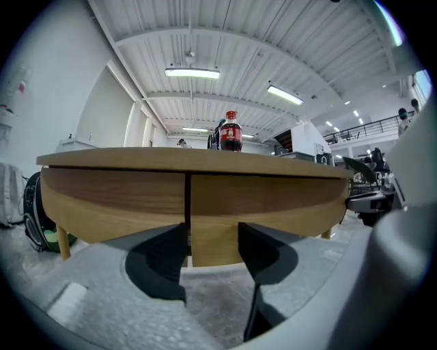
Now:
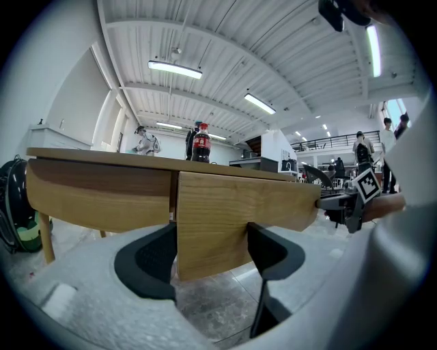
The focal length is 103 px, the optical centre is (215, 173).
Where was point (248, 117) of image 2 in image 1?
[275, 110]
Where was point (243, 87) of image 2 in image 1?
[264, 80]
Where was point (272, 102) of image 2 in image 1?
[297, 91]
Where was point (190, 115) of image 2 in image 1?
[214, 117]
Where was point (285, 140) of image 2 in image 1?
[317, 132]
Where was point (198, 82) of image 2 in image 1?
[217, 82]
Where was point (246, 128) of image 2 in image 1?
[273, 123]
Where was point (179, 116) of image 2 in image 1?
[204, 119]
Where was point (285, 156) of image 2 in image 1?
[318, 149]
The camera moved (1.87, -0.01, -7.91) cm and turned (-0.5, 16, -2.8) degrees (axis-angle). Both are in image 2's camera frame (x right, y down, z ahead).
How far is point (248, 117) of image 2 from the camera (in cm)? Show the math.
Match in image 1: (275, 110)
Lens distortion: too large to triangulate
Estimated depth ≈ 369.2 cm
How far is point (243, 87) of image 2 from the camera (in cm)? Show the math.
Match in image 1: (264, 80)
Lens distortion: too large to triangulate
Estimated depth ≈ 236.8 cm
